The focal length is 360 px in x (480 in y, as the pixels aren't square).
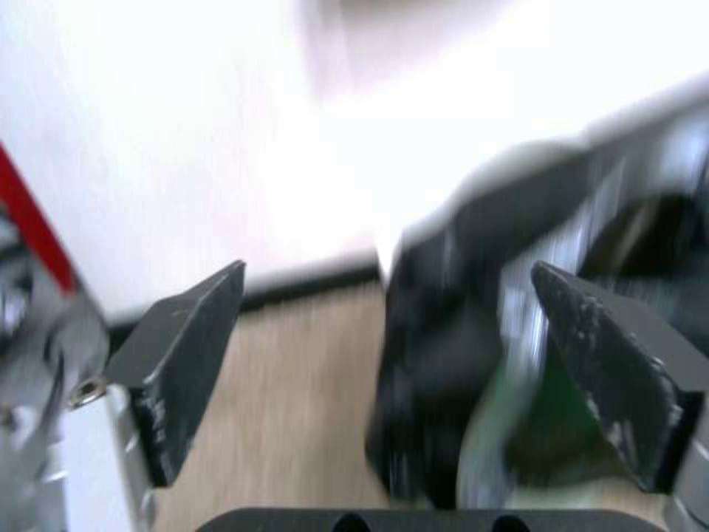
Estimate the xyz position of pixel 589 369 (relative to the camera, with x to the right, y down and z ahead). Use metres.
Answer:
(0.064, 0.021, 0.098)

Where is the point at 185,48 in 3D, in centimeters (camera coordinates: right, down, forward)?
(-19.8, -19.1, 41.8)

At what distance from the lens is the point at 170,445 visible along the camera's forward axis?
0.082 metres

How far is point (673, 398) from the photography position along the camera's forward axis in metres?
0.072

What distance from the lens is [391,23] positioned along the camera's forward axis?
0.434 m

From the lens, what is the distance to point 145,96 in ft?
1.435

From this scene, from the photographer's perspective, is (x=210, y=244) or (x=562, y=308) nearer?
(x=562, y=308)

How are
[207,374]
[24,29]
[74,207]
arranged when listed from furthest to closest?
[74,207]
[24,29]
[207,374]

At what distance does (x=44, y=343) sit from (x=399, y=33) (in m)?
0.705

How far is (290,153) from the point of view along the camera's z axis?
50.0 centimetres

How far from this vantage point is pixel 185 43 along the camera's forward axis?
0.415 m

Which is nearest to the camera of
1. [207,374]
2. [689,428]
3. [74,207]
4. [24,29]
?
[689,428]

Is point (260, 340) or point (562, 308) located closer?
point (562, 308)

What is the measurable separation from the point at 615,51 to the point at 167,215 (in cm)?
65.0

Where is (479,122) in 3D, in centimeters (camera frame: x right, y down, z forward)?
(17.8, -15.5, 51.6)

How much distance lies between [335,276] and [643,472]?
1.812 feet

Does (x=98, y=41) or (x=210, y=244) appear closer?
(x=98, y=41)

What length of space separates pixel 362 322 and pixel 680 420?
20.11 inches

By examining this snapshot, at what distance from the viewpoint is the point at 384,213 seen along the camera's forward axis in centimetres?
57.4

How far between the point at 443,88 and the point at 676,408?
18.20 inches

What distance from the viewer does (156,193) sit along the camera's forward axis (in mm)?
501

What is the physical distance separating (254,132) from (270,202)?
84mm

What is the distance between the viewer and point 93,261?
54.0 centimetres
